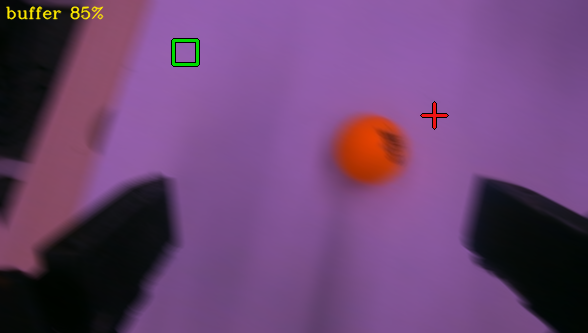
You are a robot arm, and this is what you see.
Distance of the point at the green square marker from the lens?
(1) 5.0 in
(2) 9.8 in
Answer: 2
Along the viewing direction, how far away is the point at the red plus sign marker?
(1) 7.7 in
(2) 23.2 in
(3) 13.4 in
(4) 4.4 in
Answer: 1
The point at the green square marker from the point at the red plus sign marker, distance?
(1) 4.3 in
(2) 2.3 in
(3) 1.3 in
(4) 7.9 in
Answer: 4
